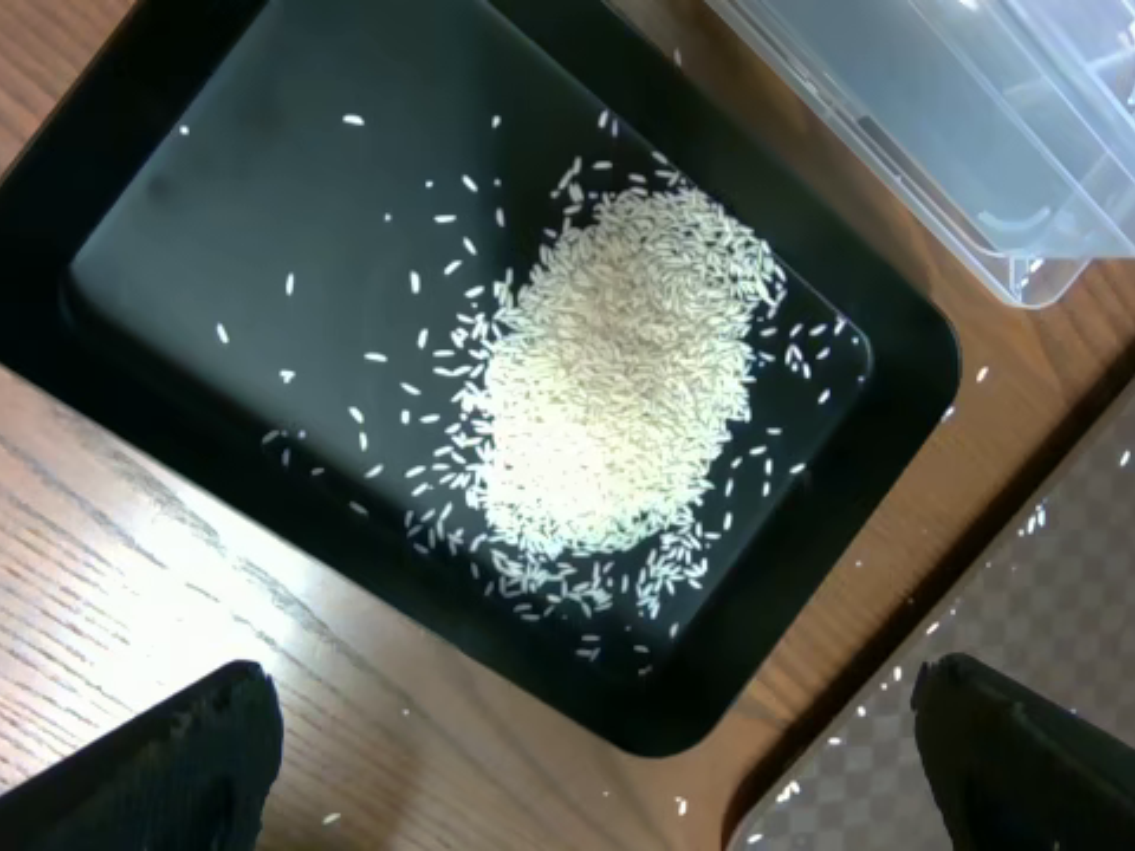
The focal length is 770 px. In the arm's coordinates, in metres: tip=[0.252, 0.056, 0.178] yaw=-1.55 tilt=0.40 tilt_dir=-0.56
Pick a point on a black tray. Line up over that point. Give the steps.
Black tray: at (195, 185)
Spot straight below the gripper: (469, 458)
Offset right in the picture ~ -0.087 m
Offset up in the picture ~ 0.092 m
Picture right, in the arm's axes = (cos(yaw), sin(yaw)) = (cos(-1.55), sin(-1.55)) = (0.021, -1.000)
Picture up, in the arm's axes = (-sin(yaw), cos(yaw)) = (1.000, 0.021)
Move = offset right * picture right + offset up * picture up = -0.087 * (0.021, -1.000) + 0.092 * (1.000, 0.021) = (0.090, 0.089) m
Goal = tip + move = (0.252, 0.056) + (0.090, 0.089) = (0.342, 0.145) m
Length of the move = sqrt(0.090**2 + 0.089**2) = 0.127 m
Already lined up (within 0.02 m)? 0.127 >= 0.02, so no
